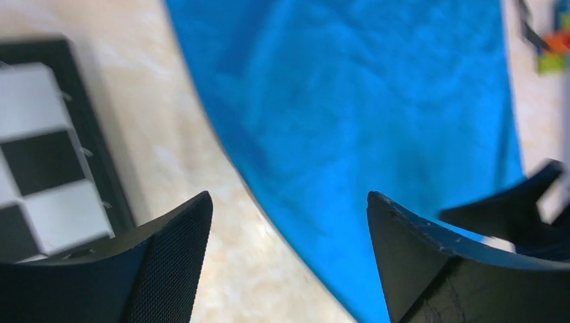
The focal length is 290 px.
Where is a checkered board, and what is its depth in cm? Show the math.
Position in the image: (54, 219)
Opposite edges: (56, 82), (56, 252)
Size in the image = 252 - 82 = 170 px
True size ≈ 10.3 cm
Distance from the camera = focal length · true size / size in the image = 290 · 10.3 / 170 = 17.6 cm
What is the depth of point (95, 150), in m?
0.18
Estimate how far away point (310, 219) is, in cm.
29.1
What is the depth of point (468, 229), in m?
0.33
